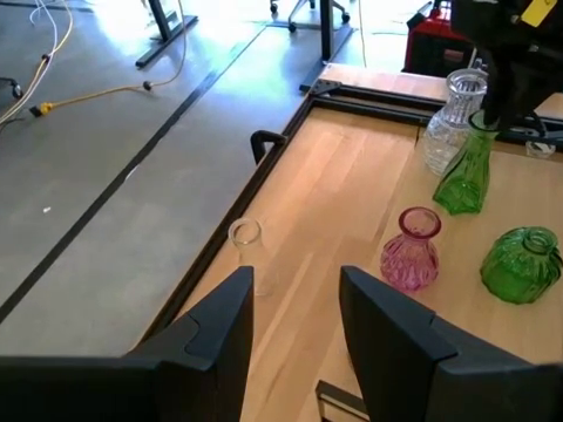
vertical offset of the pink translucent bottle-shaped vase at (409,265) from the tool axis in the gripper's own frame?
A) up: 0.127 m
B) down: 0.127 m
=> B
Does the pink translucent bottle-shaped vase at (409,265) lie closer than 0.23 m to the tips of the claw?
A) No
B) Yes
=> A
